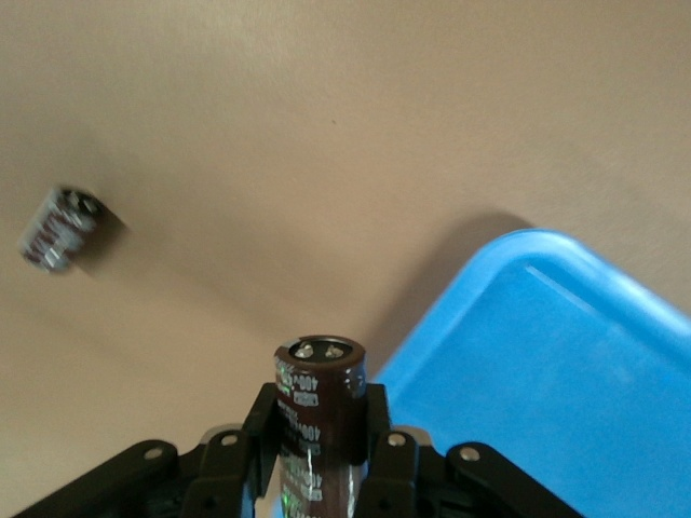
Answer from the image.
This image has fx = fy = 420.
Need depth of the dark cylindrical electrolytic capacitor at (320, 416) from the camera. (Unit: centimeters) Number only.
13.0
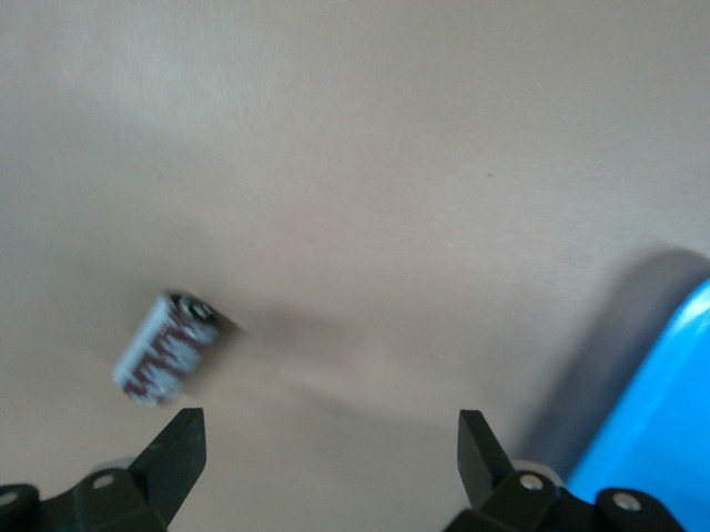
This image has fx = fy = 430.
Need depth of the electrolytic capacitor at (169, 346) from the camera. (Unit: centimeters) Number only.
19.2
